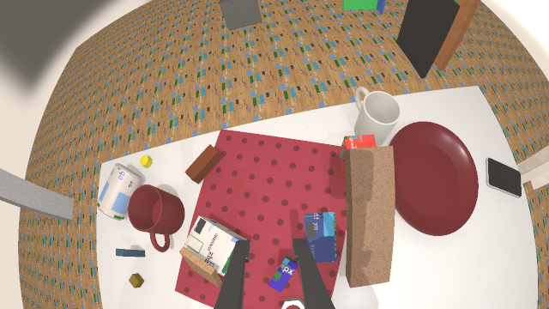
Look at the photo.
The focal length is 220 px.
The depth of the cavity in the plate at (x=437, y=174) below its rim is 25 millimeters.
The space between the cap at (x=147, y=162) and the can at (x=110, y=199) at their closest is 24 millimeters.
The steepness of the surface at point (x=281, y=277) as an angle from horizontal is 0°.
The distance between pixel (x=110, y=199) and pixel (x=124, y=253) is 118 millimeters.
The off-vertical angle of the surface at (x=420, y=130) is 56°.
